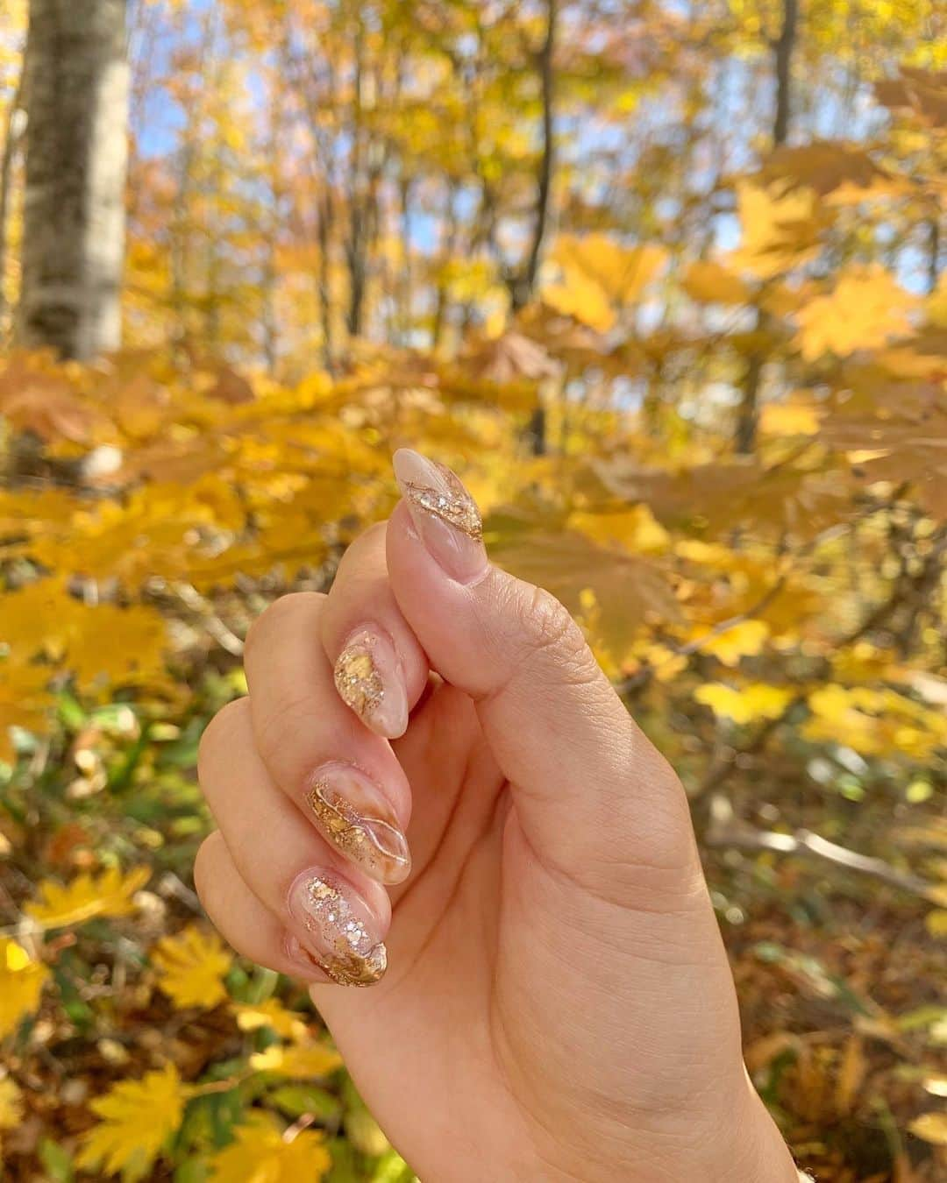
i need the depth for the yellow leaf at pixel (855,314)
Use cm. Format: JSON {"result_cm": 59.8}
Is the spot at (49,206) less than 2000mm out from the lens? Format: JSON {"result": true}
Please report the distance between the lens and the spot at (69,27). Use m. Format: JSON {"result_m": 0.853}
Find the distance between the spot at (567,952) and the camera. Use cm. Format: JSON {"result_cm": 36.4}
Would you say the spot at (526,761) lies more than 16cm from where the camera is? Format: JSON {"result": true}
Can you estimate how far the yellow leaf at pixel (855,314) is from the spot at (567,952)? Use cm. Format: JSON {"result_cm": 45.6}
